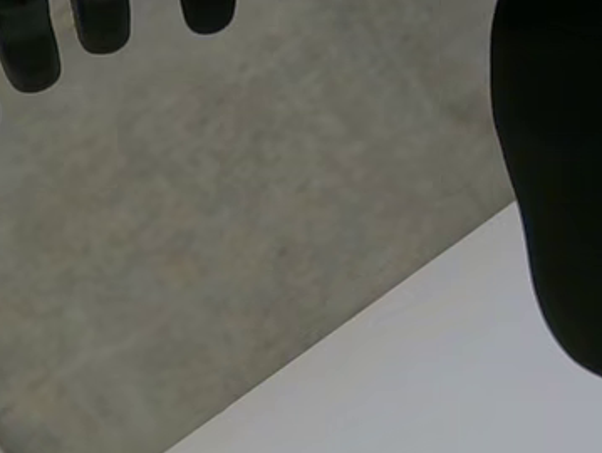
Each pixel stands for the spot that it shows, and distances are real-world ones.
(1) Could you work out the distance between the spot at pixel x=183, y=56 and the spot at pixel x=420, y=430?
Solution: 43 centimetres
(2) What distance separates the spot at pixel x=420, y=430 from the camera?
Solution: 41 centimetres
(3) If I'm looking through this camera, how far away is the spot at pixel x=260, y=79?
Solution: 67 centimetres
